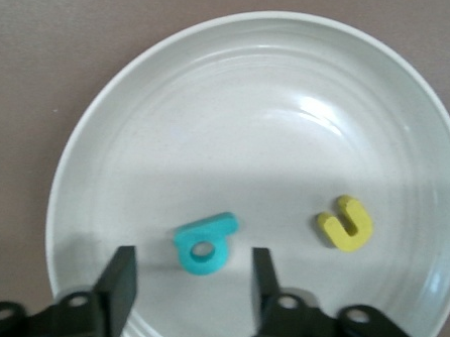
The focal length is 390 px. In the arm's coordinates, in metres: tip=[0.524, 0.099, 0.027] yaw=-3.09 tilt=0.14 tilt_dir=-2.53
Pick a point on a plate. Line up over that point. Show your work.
Plate: at (249, 115)
Going straight down, the gripper lands at: (192, 250)
Gap right in the picture ≈ 0.028 m
Gap up in the picture ≈ 0.064 m
Picture right, in the arm's axes = (cos(yaw), sin(yaw)) = (cos(-3.09), sin(-3.09)) = (-0.999, -0.052)
Picture up, in the arm's axes = (-sin(yaw), cos(yaw)) = (0.052, -0.999)
Move = gap right · picture right + gap up · picture up = 0.028 · (-0.999, -0.052) + 0.064 · (0.052, -0.999) = (-0.025, -0.065) m
Target = tip + move = (0.524, 0.099) + (-0.025, -0.065) = (0.499, 0.034) m
Length of the move = √((-0.025)² + (-0.065)²) = 0.070 m
Already lined up (within 0.02 m)? 0.070 ≥ 0.02, so no
